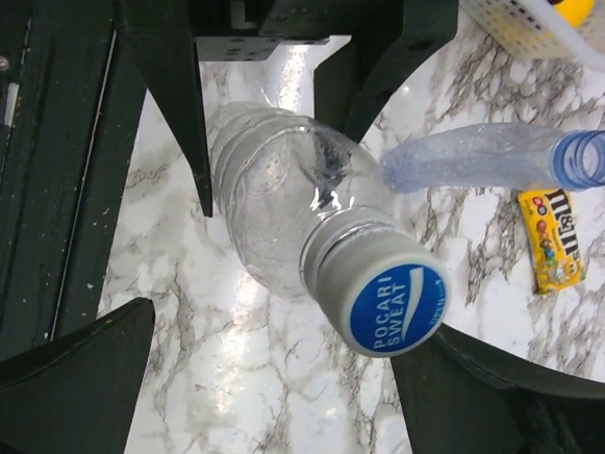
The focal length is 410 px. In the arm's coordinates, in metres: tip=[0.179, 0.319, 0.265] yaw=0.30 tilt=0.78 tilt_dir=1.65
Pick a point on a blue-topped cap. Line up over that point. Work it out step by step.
Blue-topped cap: at (380, 302)
Where the gripper would land: (222, 244)
Gap right in the picture ≈ 0.016 m
Gap up in the picture ≈ 0.014 m (measured in the arm's xy plane; from this camera angle, the point appears below the landing spot)
Picture right, in the arm's axes = (cos(yaw), sin(yaw)) = (cos(0.30), sin(0.30)) = (0.955, 0.296)
Picture up, in the arm's axes = (-sin(yaw), cos(yaw)) = (-0.296, 0.955)
Move = gap right × picture right + gap up × picture up = 0.016 × (0.955, 0.296) + 0.014 × (-0.296, 0.955) = (0.011, 0.018) m
New position = tip + move = (0.179, 0.319) + (0.011, 0.018) = (0.190, 0.337) m
Distance to move = √(0.011² + 0.018²) = 0.021 m
Lined up before the move (within 0.02 m)? 0.021 ≥ 0.02, so no
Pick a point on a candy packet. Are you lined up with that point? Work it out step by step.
Candy packet: at (554, 237)
Where the gripper would land: (222, 244)
Gap right in the picture ≈ 0.355 m
Gap up in the picture ≈ -0.003 m
Picture right, in the arm's axes = (cos(yaw), sin(yaw)) = (cos(0.30), sin(0.30)) = (0.955, 0.296)
Picture up, in the arm's axes = (-sin(yaw), cos(yaw)) = (-0.296, 0.955)
Move = gap right × picture right + gap up × picture up = 0.355 × (0.955, 0.296) + (-0.003) × (-0.296, 0.955) = (0.340, 0.102) m
New position = tip + move = (0.179, 0.319) + (0.340, 0.102) = (0.519, 0.421) m
Distance to move = √(0.340² + 0.102²) = 0.355 m
Lined up (within 0.02 m)? 0.355 ≥ 0.02, so no
